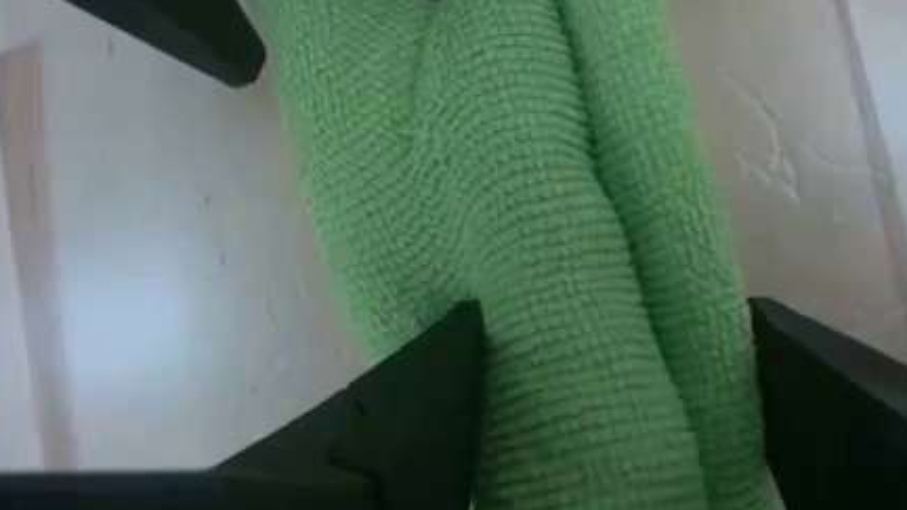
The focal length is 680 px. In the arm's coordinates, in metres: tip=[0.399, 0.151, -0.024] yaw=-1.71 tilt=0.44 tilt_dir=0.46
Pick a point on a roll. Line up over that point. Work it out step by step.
Roll: pixel (530, 227)
Spot straight below the gripper: (617, 324)
Gap right in the image ≈ -0.009 m
Gap up in the image ≈ 0.016 m
Image right, in the arm's axes = (cos(yaw), sin(yaw)) = (cos(-1.71), sin(-1.71)) = (-0.139, -0.990)
Image up, in the arm's axes = (-sin(yaw), cos(yaw)) = (0.990, -0.139)
Move = gap right × image right + gap up × image up = -0.009 × (-0.139, -0.990) + 0.016 × (0.990, -0.139) = (0.017, 0.007) m
Goal = tip + move = (0.399, 0.151) + (0.017, 0.007) = (0.416, 0.158) m
Distance to move = √(0.017² + 0.007²) = 0.018 m
Already lined up (within 0.02 m)? 0.018 < 0.02, so yes
